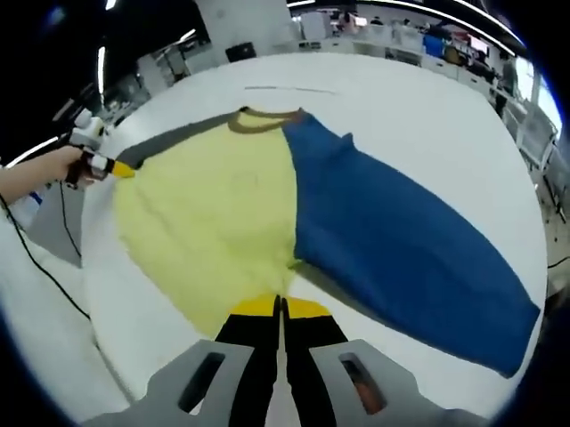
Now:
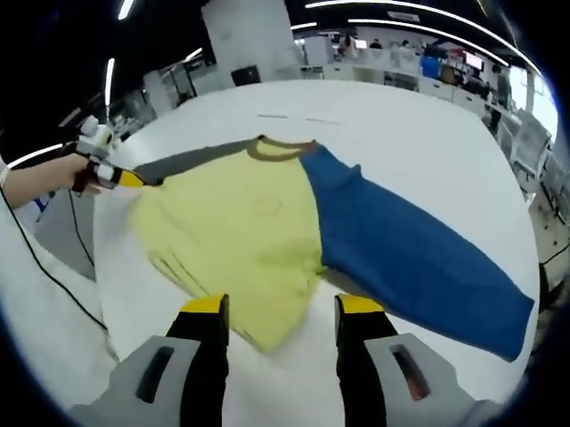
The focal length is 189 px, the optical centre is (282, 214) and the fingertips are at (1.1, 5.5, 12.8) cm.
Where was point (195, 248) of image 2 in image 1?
[165, 233]
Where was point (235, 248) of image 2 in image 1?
[205, 231]
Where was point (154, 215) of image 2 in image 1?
[132, 199]
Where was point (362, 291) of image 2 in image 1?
[340, 289]
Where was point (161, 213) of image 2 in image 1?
[139, 195]
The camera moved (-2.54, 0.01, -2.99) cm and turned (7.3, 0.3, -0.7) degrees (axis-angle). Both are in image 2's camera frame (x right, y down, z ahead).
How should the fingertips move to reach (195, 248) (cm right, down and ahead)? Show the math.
Match in image 1: (165, 233)
Lens distortion: too large to triangulate
Depth by eye ≈ 20.0 cm
Right of the camera ≈ -10.0 cm
Down from the camera ≈ 4.0 cm
Offset = (right, down, depth) - fingertips = (-10.0, 4.0, 20.0) - (1.1, 5.5, 12.8) = (-11.1, -1.5, 7.2) cm
Between the fingers? no
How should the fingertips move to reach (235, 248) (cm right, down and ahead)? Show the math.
Match in image 1: (205, 231)
Lens distortion: too large to triangulate
Depth by eye ≈ 19.5 cm
Right of the camera ≈ -5.0 cm
Down from the camera ≈ 3.7 cm
Offset = (right, down, depth) - fingertips = (-5.0, 3.7, 19.5) - (1.1, 5.5, 12.8) = (-6.1, -1.8, 6.7) cm
Between the fingers? no
